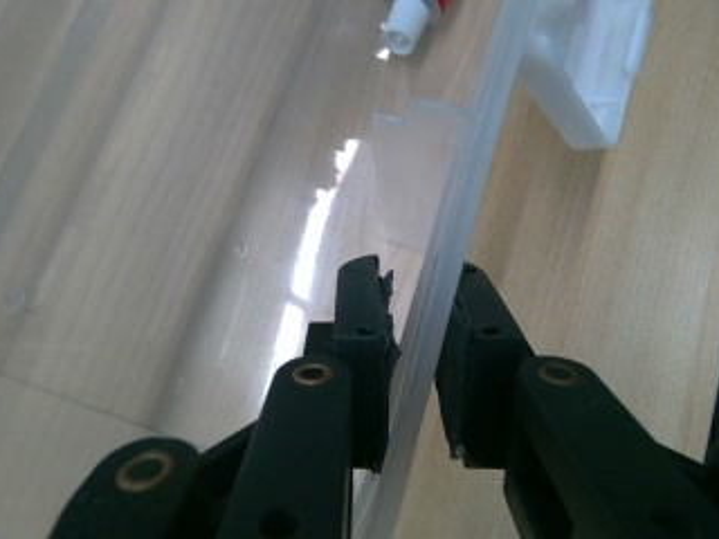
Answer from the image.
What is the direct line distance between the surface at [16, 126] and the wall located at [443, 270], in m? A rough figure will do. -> 0.21
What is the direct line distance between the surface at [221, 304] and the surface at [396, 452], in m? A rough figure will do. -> 0.12
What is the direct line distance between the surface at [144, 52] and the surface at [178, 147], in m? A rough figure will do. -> 0.05
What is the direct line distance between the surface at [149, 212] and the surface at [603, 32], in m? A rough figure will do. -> 0.16
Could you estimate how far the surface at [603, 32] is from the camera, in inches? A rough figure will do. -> 4
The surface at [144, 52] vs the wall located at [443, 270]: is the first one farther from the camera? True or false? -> True.
